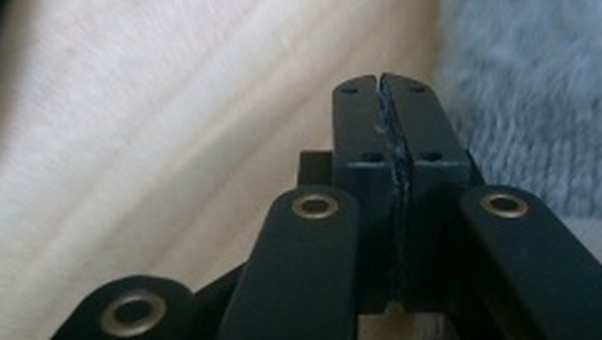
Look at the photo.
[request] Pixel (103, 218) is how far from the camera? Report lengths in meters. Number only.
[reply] 0.118
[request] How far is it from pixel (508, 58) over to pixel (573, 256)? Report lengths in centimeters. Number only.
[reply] 7.6
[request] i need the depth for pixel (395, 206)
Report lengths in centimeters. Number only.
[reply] 8.4
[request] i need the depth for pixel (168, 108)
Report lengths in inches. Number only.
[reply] 4.9
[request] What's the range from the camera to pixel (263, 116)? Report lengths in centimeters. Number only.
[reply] 12.9
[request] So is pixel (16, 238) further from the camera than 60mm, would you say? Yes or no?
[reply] Yes
